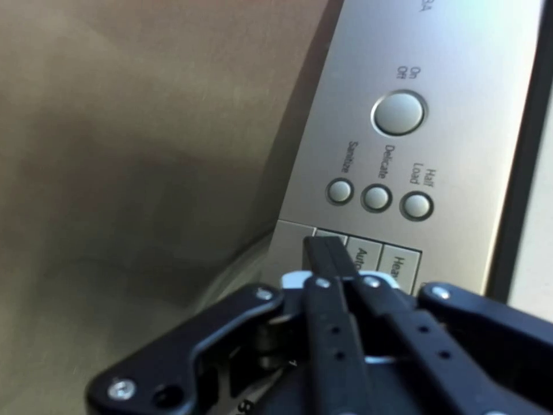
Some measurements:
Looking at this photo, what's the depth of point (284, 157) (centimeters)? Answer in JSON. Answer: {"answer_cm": 23.6}
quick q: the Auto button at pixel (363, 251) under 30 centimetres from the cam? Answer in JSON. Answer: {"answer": true}
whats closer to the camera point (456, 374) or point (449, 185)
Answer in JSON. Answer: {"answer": "point (456, 374)"}
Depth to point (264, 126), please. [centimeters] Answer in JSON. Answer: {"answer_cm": 24.9}
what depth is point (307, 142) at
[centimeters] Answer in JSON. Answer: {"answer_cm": 21.5}
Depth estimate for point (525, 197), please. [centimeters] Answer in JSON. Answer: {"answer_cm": 17.4}
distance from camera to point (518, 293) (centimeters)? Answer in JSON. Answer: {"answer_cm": 16.5}
